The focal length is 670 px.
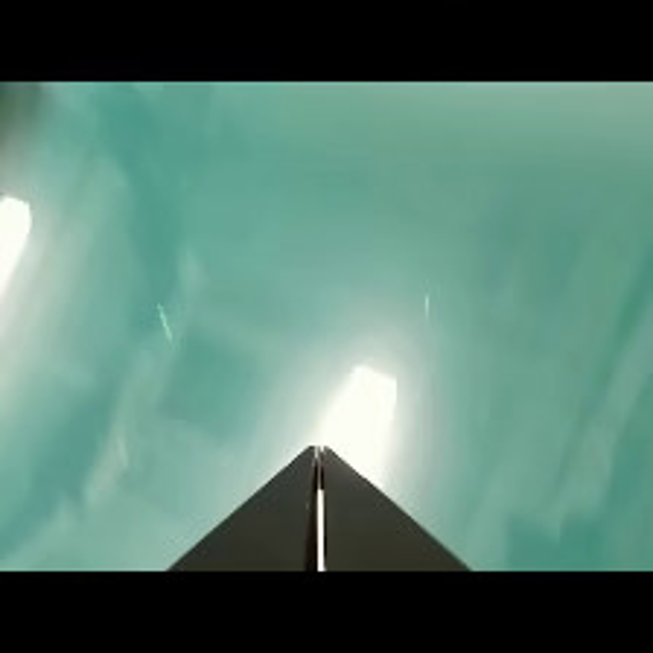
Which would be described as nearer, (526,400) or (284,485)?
(284,485)

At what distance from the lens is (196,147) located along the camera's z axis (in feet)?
1.388

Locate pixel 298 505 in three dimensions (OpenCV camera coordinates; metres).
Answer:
(0.003, 0.028, 0.131)

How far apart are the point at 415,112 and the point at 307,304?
0.435ft

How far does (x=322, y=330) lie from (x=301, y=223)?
0.227ft

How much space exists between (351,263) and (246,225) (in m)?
0.070

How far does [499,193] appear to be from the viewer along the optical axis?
390 millimetres

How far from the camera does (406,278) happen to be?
0.401 meters

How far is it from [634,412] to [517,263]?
0.336ft

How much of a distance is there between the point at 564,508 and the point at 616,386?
72 millimetres

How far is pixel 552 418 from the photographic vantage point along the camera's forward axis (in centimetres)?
37.1

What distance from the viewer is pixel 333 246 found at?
0.409 metres

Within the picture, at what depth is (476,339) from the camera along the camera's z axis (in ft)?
1.280

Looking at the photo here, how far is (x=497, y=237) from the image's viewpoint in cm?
39.0

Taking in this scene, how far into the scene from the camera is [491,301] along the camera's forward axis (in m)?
0.389

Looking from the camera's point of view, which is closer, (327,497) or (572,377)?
(327,497)

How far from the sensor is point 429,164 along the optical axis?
40.1cm

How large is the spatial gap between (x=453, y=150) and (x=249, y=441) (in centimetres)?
21.1

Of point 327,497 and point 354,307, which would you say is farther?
point 354,307

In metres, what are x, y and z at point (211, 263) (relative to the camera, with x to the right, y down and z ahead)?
(-0.045, -0.062, 0.419)

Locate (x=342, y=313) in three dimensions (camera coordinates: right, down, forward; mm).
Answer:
(36, -30, 403)
